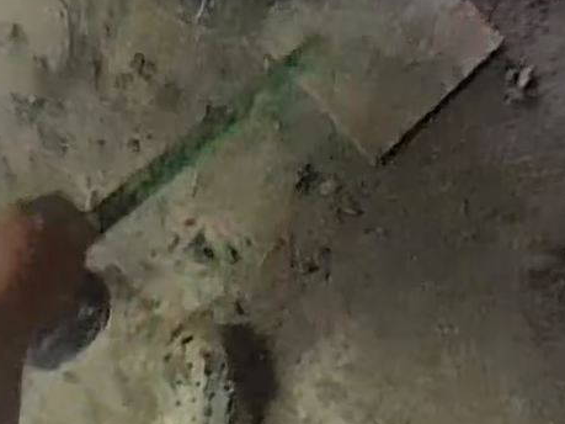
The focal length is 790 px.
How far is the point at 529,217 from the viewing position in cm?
100.9

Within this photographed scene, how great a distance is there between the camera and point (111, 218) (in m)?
0.619

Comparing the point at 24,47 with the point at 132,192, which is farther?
the point at 24,47

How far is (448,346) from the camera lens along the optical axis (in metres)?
1.024

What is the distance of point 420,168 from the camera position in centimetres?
99.8

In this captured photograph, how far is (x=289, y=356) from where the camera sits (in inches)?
40.33

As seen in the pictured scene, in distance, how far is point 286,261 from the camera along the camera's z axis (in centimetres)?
101.0

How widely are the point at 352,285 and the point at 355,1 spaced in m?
0.356

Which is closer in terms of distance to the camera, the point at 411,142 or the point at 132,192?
the point at 132,192

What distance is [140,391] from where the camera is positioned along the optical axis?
41.43 inches

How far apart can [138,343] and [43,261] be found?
1.751 feet

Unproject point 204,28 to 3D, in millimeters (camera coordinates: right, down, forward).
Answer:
(-96, -228, 1009)

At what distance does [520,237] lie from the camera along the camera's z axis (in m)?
1.013

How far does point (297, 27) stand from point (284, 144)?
14.7cm

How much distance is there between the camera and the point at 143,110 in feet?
3.354

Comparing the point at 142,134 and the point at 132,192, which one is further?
the point at 142,134

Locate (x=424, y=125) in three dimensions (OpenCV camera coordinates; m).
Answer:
(0.178, -0.109, 0.989)

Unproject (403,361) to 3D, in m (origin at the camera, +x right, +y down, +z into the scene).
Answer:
(0.158, 0.195, 1.016)

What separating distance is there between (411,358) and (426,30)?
1.372ft

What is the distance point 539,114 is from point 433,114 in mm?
136

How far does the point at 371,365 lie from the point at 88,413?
1.236 feet
